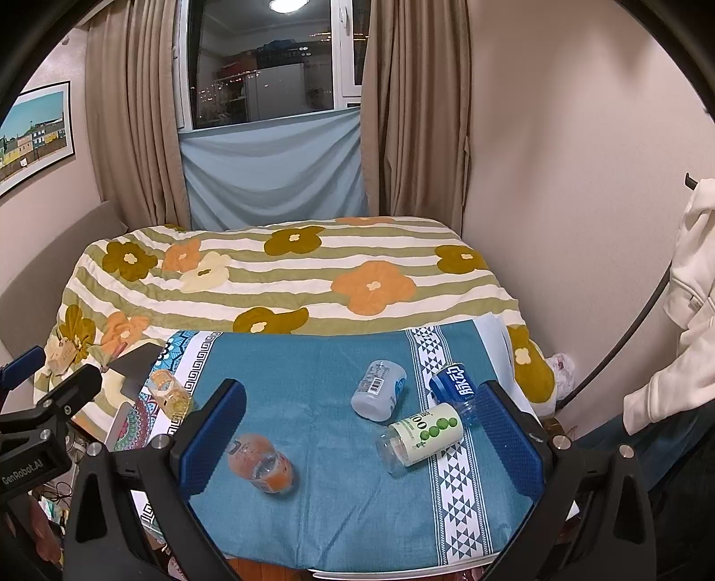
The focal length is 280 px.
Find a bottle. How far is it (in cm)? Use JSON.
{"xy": [379, 390], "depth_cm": 35.5}
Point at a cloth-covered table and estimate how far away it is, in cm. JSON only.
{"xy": [340, 528], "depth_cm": 25.7}
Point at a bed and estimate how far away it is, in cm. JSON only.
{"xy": [286, 277], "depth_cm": 98.2}
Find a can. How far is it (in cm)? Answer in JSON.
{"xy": [455, 388], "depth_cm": 35.3}
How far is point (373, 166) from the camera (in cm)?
133.4
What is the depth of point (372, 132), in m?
1.20
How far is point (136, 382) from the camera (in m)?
0.51
